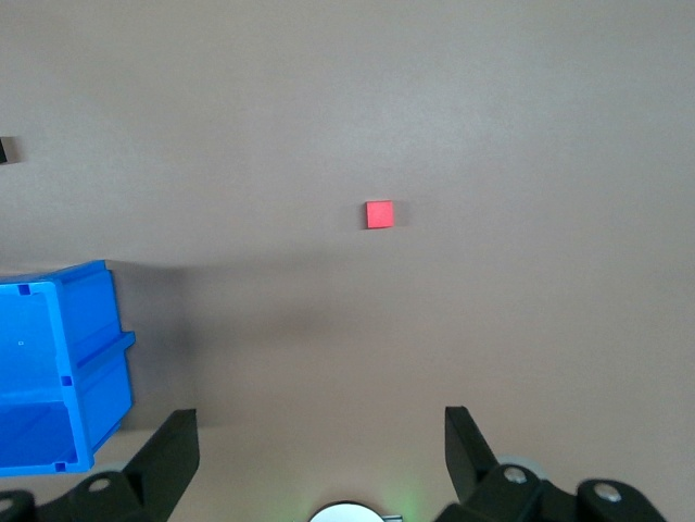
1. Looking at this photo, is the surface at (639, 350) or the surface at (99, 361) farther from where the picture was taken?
Of the pair the surface at (639, 350) and the surface at (99, 361), the one farther out is the surface at (639, 350).
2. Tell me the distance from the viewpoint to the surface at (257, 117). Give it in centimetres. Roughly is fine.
Looking through the camera, the surface at (257, 117) is about 59 cm away.
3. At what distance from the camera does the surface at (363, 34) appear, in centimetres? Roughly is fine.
Along the camera's viewing axis, the surface at (363, 34) is 57 cm out.
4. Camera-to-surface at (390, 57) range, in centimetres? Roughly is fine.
The camera is separated from the surface at (390, 57) by 57 cm.
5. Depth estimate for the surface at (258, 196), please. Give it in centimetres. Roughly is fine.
The estimated depth of the surface at (258, 196) from the camera is 61 cm.
